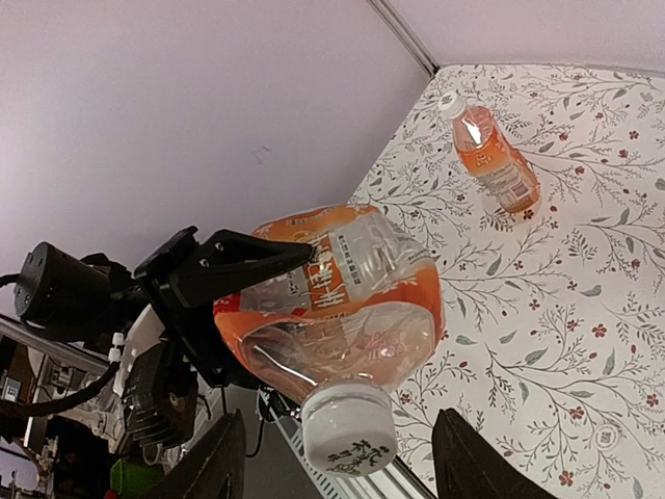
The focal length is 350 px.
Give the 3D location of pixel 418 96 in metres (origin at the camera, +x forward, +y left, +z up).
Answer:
(0.836, -0.216, 0.388)

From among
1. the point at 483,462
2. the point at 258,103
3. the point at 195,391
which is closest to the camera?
the point at 483,462

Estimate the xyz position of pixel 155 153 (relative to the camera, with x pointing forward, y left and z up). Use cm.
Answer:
(59.1, 33.5, 17.6)

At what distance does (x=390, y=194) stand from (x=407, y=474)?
49.5 centimetres

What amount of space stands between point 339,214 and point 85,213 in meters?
0.58

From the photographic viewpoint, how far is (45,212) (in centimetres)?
51.0

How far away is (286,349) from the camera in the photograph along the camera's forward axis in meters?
0.14

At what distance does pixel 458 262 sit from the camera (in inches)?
19.79

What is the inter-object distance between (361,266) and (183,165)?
57.3 centimetres

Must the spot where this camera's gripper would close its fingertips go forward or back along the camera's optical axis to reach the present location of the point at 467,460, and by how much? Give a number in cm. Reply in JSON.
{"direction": "back", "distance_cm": 2.7}

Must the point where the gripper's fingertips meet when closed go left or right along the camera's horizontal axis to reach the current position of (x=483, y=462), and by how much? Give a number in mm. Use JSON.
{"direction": "right", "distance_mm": 31}

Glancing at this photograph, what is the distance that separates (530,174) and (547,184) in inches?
2.04

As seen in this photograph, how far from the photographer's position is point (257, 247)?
20.5 cm

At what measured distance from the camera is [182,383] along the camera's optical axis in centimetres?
16.1

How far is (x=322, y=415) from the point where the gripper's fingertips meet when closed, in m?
0.008

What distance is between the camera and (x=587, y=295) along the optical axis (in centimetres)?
34.5

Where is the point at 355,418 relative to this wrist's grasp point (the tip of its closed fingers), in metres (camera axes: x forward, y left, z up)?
(0.001, -0.005, 0.003)

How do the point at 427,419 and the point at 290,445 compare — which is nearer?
the point at 427,419

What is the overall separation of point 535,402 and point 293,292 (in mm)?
337

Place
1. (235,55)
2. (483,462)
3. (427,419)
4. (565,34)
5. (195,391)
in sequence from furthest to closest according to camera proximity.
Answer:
(235,55)
(565,34)
(427,419)
(195,391)
(483,462)

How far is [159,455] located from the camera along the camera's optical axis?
0.72m

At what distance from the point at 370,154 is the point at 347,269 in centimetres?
69.6

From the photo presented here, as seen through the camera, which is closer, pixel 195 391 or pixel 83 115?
pixel 195 391

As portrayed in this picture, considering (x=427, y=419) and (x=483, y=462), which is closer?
(x=483, y=462)

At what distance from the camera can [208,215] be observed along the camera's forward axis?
68.4 centimetres

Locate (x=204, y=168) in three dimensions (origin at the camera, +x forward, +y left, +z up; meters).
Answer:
(0.650, 0.254, 0.154)

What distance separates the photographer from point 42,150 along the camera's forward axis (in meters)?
0.47
